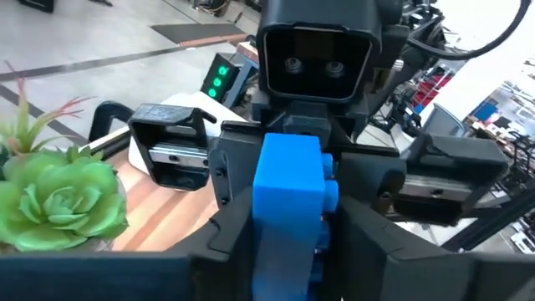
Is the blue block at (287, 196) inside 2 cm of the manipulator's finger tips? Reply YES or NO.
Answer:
NO.
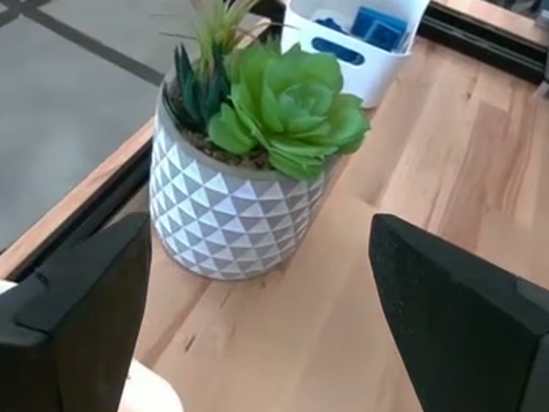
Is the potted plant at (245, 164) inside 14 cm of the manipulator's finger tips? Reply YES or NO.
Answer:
NO.
